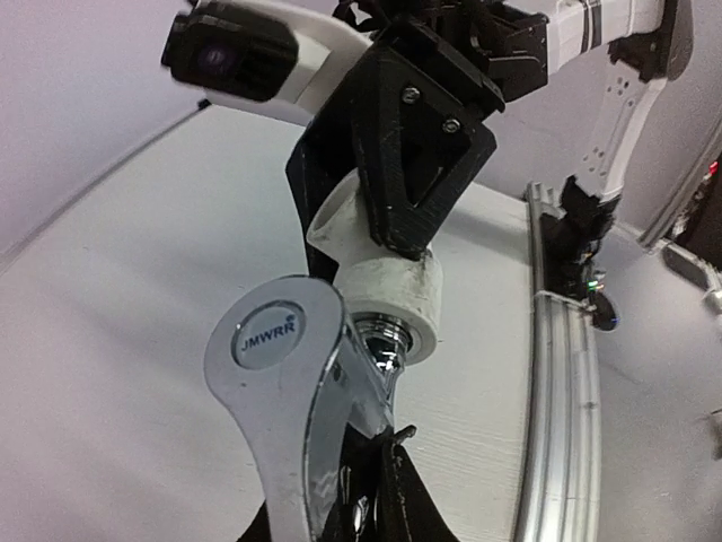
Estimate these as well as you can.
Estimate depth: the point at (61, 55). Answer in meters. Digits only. 0.400
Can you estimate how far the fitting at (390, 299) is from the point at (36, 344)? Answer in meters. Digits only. 0.441
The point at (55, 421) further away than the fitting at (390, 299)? yes
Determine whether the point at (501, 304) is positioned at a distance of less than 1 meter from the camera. yes
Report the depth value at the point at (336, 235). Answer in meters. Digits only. 0.124
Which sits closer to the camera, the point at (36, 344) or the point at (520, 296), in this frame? point at (36, 344)
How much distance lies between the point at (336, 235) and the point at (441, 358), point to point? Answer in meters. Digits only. 0.346
